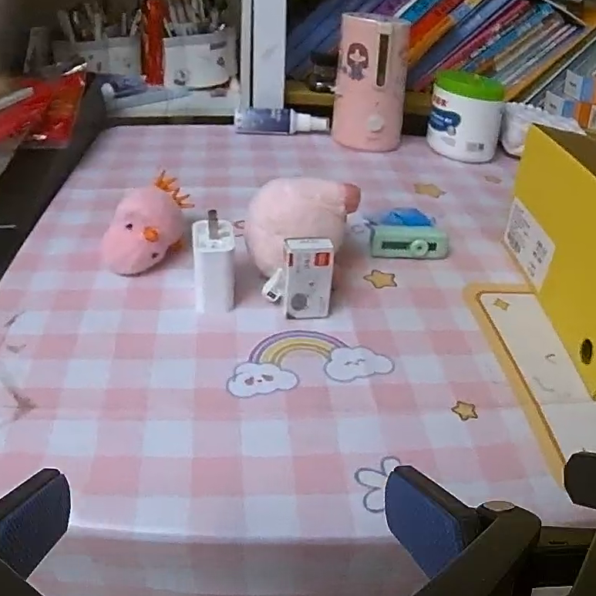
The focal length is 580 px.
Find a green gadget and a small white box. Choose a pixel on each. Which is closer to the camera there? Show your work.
Green gadget: at (405, 237), depth ≈ 45.7 cm
Small white box: at (309, 277), depth ≈ 38.0 cm
Comparison: 38.0 < 45.7
Closer: small white box
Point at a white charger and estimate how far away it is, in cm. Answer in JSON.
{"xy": [214, 266], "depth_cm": 38.1}
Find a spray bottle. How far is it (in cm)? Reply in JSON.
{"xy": [278, 119], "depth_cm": 69.1}
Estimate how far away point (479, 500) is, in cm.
27.9
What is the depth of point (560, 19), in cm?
68.4
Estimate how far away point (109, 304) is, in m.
0.414
